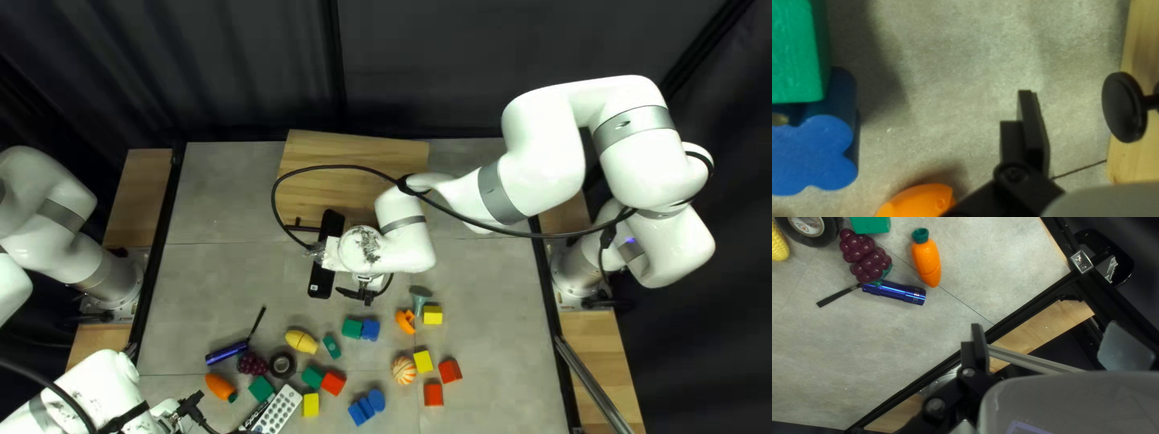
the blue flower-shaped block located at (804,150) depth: 15 centimetres
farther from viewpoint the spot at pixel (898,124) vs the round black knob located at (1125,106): The spot at pixel (898,124)
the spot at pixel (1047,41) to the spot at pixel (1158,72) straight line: 5 centimetres
